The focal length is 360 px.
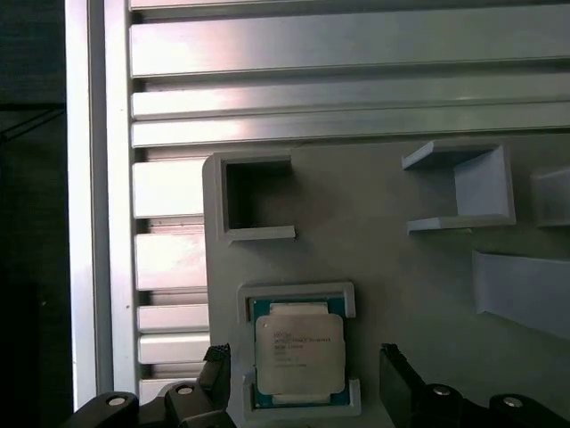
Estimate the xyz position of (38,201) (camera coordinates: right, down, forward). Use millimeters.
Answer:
(-737, -50, 1054)

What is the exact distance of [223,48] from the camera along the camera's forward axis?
0.199m

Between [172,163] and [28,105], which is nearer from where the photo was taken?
[172,163]

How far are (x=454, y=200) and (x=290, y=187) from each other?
0.088m

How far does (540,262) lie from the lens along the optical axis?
5.52 inches

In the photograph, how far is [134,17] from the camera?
204mm

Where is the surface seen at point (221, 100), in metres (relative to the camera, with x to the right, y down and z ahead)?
(-0.035, -0.066, 0.200)

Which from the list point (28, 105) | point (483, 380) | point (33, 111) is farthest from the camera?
point (33, 111)

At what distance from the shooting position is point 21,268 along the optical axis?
1.040 meters

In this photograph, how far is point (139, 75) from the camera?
7.86 inches

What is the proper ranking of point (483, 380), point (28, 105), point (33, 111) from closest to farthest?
1. point (483, 380)
2. point (28, 105)
3. point (33, 111)

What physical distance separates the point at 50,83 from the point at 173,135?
116.4 cm

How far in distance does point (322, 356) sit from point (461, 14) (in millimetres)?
202

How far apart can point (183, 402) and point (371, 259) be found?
12.0 cm

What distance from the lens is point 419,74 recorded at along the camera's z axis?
0.657 feet

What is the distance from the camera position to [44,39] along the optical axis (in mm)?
1091

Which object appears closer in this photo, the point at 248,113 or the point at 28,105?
the point at 248,113

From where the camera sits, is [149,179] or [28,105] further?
[28,105]

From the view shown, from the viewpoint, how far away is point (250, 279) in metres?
0.187

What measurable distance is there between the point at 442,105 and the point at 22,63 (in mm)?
1334

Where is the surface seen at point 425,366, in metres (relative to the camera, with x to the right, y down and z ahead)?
(0.075, 0.078, 0.184)

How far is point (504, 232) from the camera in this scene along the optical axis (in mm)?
188

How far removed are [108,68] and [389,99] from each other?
0.528 ft
